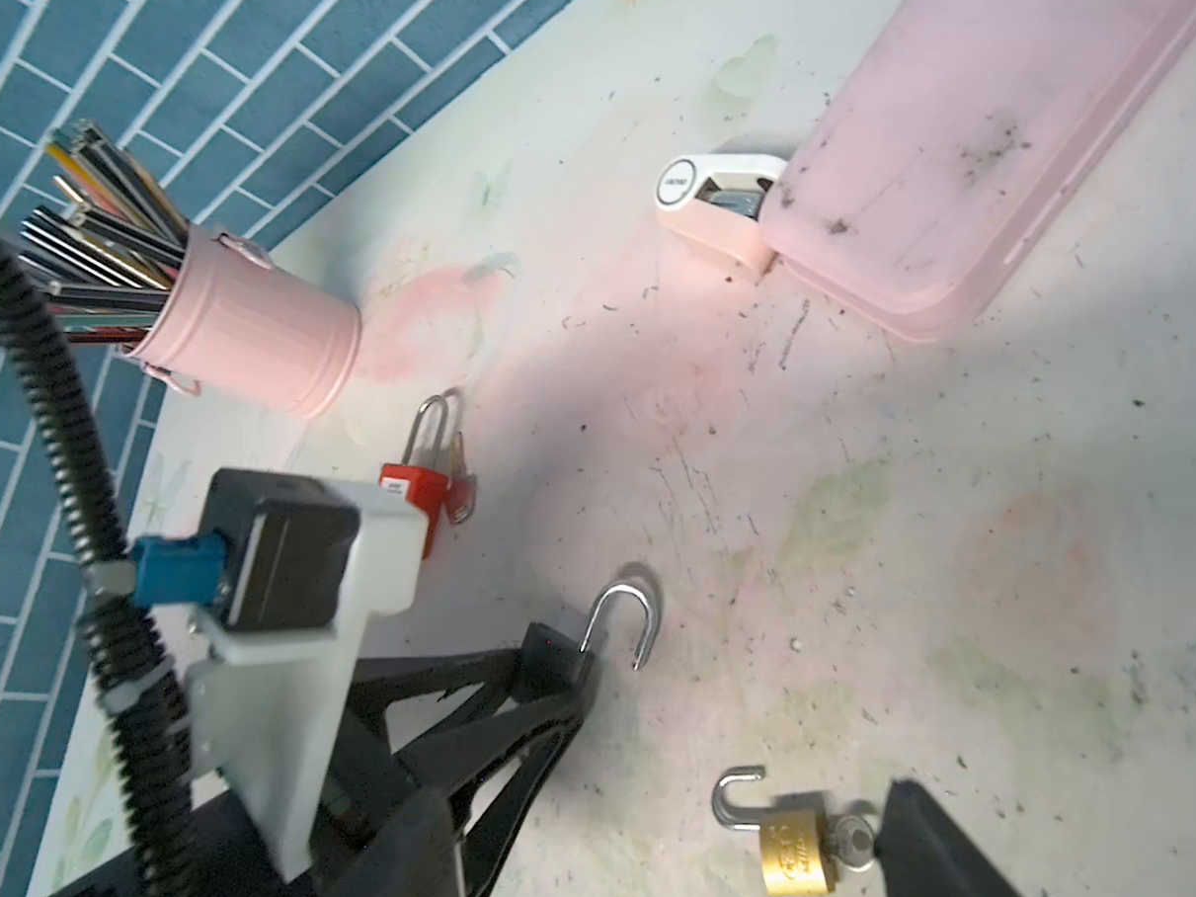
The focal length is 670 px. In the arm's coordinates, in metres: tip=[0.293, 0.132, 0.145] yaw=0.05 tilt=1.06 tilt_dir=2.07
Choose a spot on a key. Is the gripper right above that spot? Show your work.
Key: pixel (850, 839)
Spot straight below the gripper: (934, 794)
Gap right in the image: about -0.026 m
Gap up in the image: about -0.011 m
Image right, in the arm's axes = (cos(yaw), sin(yaw)) = (cos(0.05), sin(0.05)) = (0.999, 0.050)
Image up, in the arm's axes = (-sin(yaw), cos(yaw)) = (-0.050, 0.999)
Move = gap right * image right + gap up * image up = -0.026 * (0.999, 0.050) + (-0.011) * (-0.050, 0.999) = (-0.025, -0.012) m
New position = tip + move = (0.293, 0.132) + (-0.025, -0.012) = (0.268, 0.120) m
Length of the move = sqrt((-0.025)^2 + (-0.012)^2) = 0.028 m
Lined up (within 0.02 m)? 0.028 >= 0.02, so no
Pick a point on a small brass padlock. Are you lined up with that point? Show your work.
Small brass padlock: pixel (794, 854)
Spot straight below the gripper: (934, 794)
Gap right in the image: about -0.041 m
Gap up in the image: about -0.015 m
Image right, in the arm's axes = (cos(yaw), sin(yaw)) = (cos(0.05), sin(0.05)) = (0.999, 0.050)
Image up, in the arm's axes = (-sin(yaw), cos(yaw)) = (-0.050, 0.999)
Move = gap right * image right + gap up * image up = -0.041 * (0.999, 0.050) + (-0.015) * (-0.050, 0.999) = (-0.040, -0.017) m
New position = tip + move = (0.293, 0.132) + (-0.040, -0.017) = (0.253, 0.115) m
Length of the move = sqrt((-0.040)^2 + (-0.017)^2) = 0.043 m
Lined up (within 0.02 m)? 0.043 >= 0.02, so no
